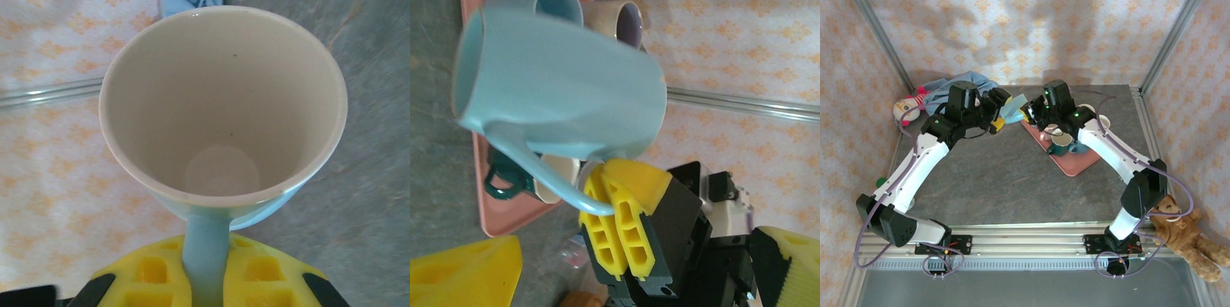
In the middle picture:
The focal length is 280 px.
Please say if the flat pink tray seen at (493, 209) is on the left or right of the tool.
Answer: Left, no doubt.
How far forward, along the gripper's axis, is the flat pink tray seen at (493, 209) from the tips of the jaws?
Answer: 0.259m in the pointing direction.
